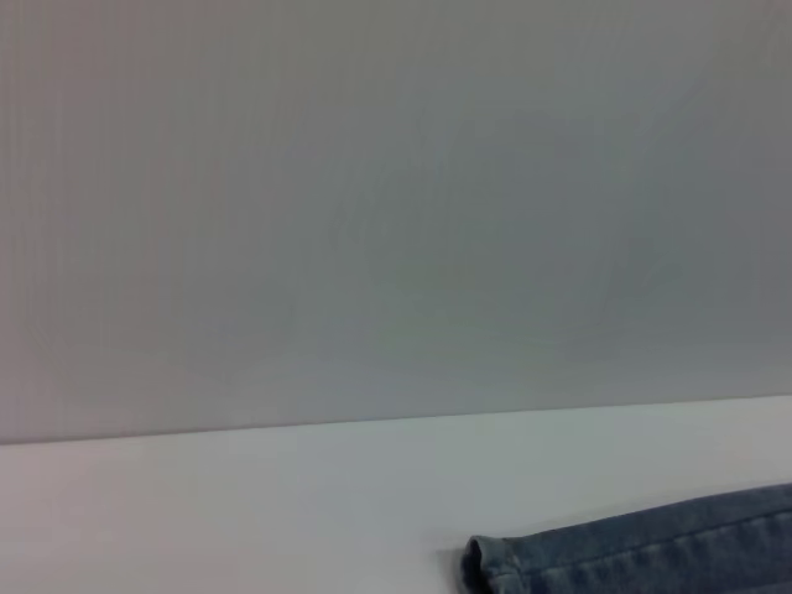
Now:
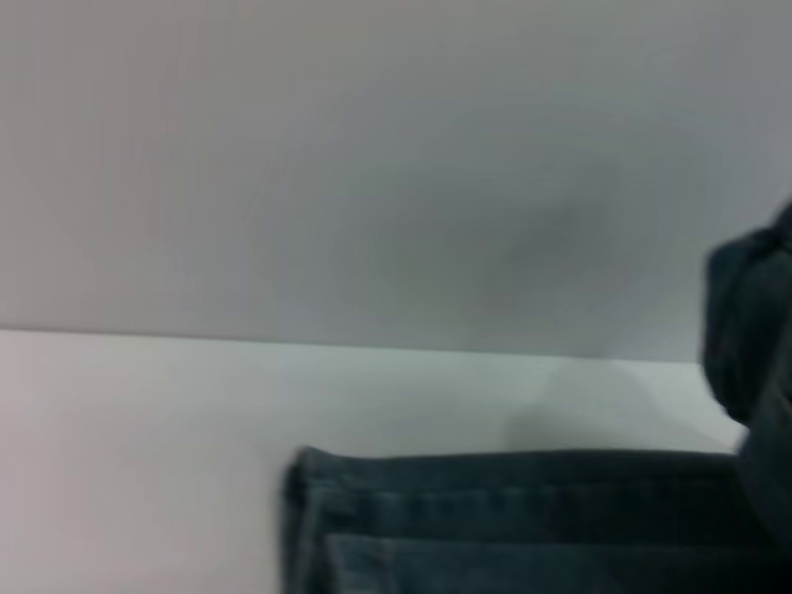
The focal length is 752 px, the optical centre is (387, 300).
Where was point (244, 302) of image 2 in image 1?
[255, 387]
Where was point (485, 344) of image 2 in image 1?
[493, 401]
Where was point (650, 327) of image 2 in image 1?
[654, 371]
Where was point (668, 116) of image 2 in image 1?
[662, 184]
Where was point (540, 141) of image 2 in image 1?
[536, 218]
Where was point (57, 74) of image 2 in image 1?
[62, 205]
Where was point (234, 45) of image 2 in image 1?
[233, 163]
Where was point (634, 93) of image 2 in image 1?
[626, 167]
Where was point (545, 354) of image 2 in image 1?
[552, 404]
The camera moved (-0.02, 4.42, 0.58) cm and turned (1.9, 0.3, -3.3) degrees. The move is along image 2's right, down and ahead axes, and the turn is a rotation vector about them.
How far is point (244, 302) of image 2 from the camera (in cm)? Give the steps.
Match in image 1: (255, 387)
Lens distortion: small
Without the rotation = (255, 387) rotated by (-1.9, -0.3, 3.3) degrees = (245, 405)
Parallax in y = 405 - 302 = 103 px
Pixels from centre = 405 - 300 = 105 px
Depth = (focal length * move down - pixels from centre * move ahead) / parallax = (752 * 4.42 - 105 * 0.58) / 103 = (3323.84 - 60.9) / 103 = 3262.94 / 103 = 31.7 cm
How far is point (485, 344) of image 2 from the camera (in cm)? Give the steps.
Match in image 1: (493, 401)
Lens distortion: small
Without the rotation = (493, 401) rotated by (-1.9, -0.3, 3.3) degrees = (483, 432)
Parallax in y = 432 - 344 = 88 px
Pixels from centre = 432 - 300 = 132 px
Depth = (focal length * move down - pixels from centre * move ahead) / parallax = (752 * 4.42 - 132 * 0.58) / 88 = (3323.84 - 76.56) / 88 = 3247.28 / 88 = 36.9 cm
